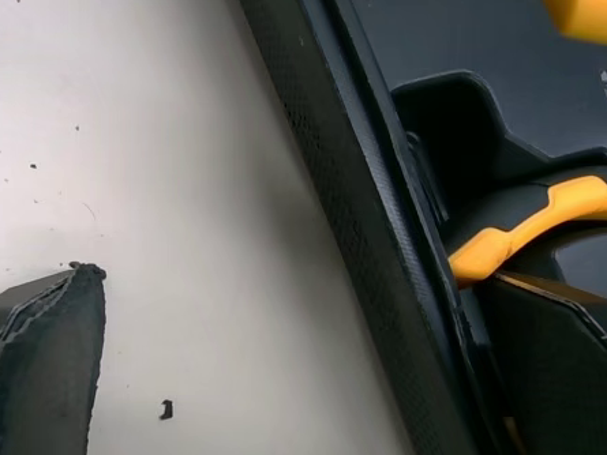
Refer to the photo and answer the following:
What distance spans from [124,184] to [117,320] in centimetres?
2.7

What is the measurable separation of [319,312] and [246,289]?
0.016 meters

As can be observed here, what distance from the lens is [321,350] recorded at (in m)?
0.109

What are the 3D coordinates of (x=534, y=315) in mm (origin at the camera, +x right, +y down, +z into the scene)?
(35, 13, 83)

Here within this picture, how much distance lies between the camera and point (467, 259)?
9.5 centimetres

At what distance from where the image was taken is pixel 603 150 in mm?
115

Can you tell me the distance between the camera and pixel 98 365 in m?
0.094

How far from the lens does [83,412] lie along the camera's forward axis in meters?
0.083

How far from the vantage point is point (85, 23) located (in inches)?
4.30

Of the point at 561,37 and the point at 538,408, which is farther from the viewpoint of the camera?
the point at 561,37

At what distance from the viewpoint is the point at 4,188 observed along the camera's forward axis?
0.098 metres

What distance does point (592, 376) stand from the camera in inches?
2.76

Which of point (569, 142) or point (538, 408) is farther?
point (569, 142)

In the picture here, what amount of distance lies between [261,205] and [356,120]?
3.0 cm

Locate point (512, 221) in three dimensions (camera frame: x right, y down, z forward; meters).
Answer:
(0.037, -0.001, 0.099)

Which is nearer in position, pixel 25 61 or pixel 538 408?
pixel 538 408

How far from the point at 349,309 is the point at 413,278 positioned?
2.8 centimetres

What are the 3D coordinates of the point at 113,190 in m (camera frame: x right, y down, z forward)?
(-0.037, -0.007, 0.103)

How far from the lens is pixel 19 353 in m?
0.062

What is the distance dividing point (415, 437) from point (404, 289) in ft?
0.115

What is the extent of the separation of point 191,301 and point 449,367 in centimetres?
4.9
